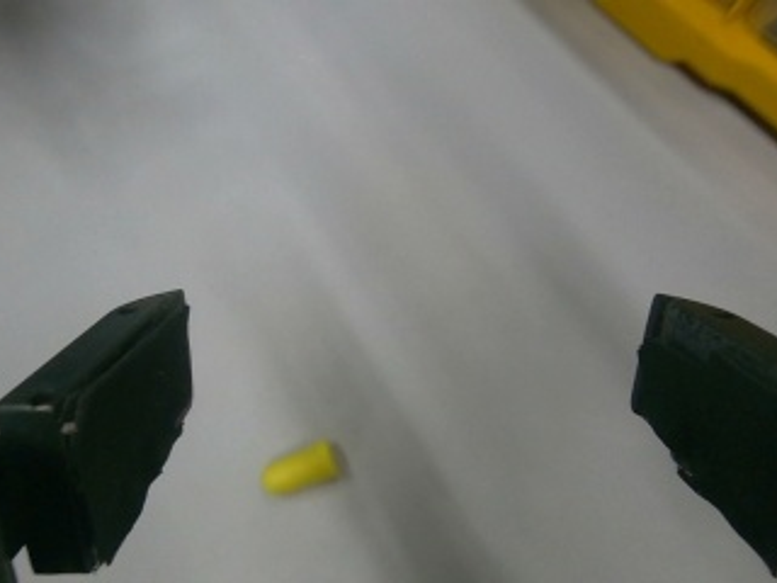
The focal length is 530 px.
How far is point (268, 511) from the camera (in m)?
0.174
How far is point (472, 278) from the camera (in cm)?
20.4
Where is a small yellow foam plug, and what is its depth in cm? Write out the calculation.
Pixel: (307, 467)
Endpoints: (264, 481), (335, 457)
Span in pixels = √((335 − 264)² + (481 − 457)²) = 75 px
Actual span ≈ 2.4 cm
Depth = focal length × actual span ÷ span in pixels = 530 × 2.4 ÷ 75 = 17.0 cm
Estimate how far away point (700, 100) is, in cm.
23.2
